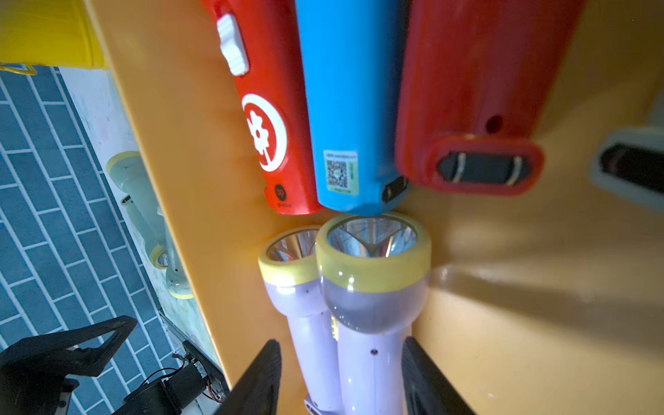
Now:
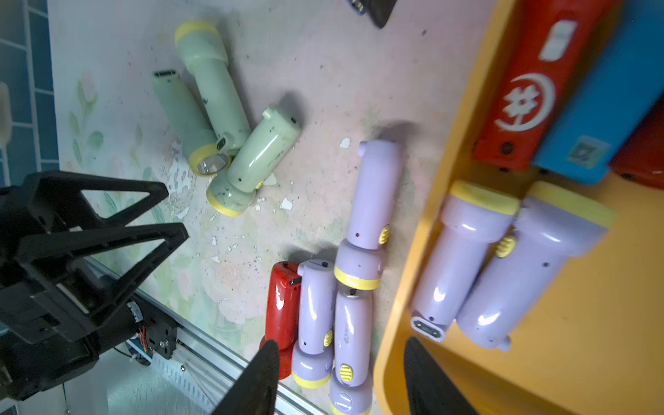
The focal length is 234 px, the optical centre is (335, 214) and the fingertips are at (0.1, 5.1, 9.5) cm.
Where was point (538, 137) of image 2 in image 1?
[309, 165]
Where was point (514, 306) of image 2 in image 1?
[369, 404]
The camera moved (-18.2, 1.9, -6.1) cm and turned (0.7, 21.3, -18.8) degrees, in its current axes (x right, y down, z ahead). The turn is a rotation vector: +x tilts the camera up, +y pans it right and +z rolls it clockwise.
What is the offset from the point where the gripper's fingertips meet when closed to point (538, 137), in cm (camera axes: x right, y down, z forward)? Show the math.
Same point in image 1: (309, 165)
Lens distortion: small
With the camera's turn undone = (309, 165) rotated by (-0.7, -21.3, 18.8) degrees = (234, 141)
Disparity in x = 234 - 538 = -304 px
Pixels from centre = 234 - 335 = -101 px
Depth = (focal length × move right - pixels from centre × move ahead) / disparity = (234 × (-18.2) - (-101) × (-6.1)) / (-304) = (-4258.8 - 616.1) / (-304) = -4874.9 / (-304) = 16.0 cm
Right of the camera ≈ 13.9 cm
Down from the camera ≈ -5.0 cm
From the fingertips = (right, down, depth) - fingertips = (13.9, -5.0, 16.0) - (0.1, 5.1, 9.5) = (13.8, -10.1, 6.5) cm
Between the fingers? no
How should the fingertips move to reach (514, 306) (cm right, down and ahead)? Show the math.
Same point in image 1: (369, 404)
Lens distortion: small
With the camera's turn undone = (369, 404) rotated by (-0.7, -21.3, 18.8) degrees = (212, 408)
Disparity in x = 212 - 514 = -302 px
Pixels from centre = 212 - 335 = -123 px
Depth = (focal length × move right - pixels from centre × move ahead) / disparity = (234 × (-18.2) - (-123) × (-6.1)) / (-302) = (-4258.8 - 750.3) / (-302) = -5009.1 / (-302) = 16.6 cm
Right of the camera ≈ 12.8 cm
Down from the camera ≈ 6.1 cm
From the fingertips = (right, down, depth) - fingertips = (12.8, 6.1, 16.6) - (0.1, 5.1, 9.5) = (12.7, 1.0, 7.1) cm
Between the fingers? no
